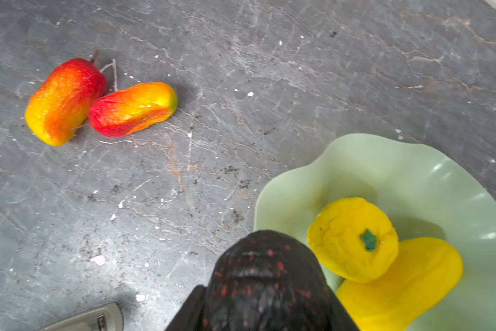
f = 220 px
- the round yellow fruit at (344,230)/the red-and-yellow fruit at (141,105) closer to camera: the round yellow fruit
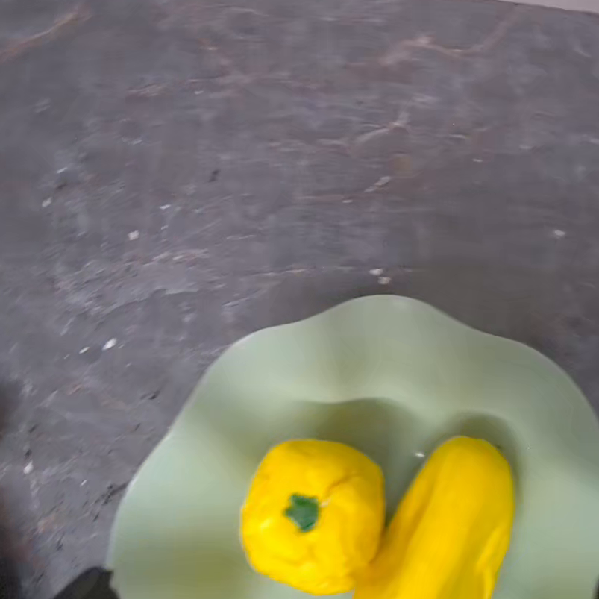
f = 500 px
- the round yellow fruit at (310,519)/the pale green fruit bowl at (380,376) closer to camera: the round yellow fruit
